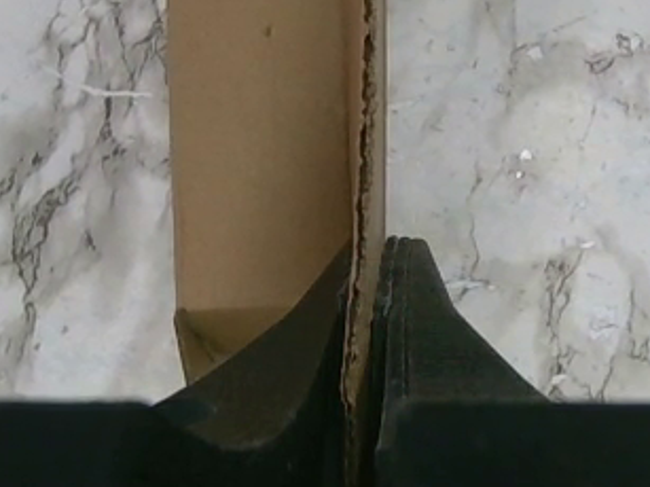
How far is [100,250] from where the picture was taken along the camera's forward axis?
32.0cm

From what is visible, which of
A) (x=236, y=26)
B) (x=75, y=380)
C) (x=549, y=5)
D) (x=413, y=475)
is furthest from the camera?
(x=549, y=5)

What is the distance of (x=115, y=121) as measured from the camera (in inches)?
12.67

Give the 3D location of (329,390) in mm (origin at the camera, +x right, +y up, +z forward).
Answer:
(1, -15, 88)

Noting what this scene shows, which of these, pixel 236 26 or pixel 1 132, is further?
pixel 1 132

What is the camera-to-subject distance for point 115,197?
0.321 metres

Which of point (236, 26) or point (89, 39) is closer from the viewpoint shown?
point (236, 26)

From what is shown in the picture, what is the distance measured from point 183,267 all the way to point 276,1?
0.076 meters

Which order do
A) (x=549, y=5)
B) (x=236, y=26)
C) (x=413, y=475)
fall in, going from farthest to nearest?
(x=549, y=5)
(x=236, y=26)
(x=413, y=475)

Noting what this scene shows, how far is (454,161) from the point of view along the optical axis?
33.1 cm

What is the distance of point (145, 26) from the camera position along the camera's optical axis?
0.324 meters

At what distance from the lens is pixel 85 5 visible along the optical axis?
1.060ft

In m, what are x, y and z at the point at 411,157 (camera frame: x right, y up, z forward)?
(0.035, 0.034, 0.330)

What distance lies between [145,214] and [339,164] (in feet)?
0.397

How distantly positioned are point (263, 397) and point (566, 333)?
27.1cm

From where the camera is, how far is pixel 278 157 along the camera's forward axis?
0.225m

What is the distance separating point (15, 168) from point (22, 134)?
1.3 cm

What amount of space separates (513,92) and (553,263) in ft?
0.238

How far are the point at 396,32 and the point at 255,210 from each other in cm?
13.9

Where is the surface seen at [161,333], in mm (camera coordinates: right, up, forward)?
(-59, -32, 320)

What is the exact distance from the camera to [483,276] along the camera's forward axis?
0.330m

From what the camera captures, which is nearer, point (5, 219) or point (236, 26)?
point (236, 26)

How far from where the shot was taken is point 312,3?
0.221 meters
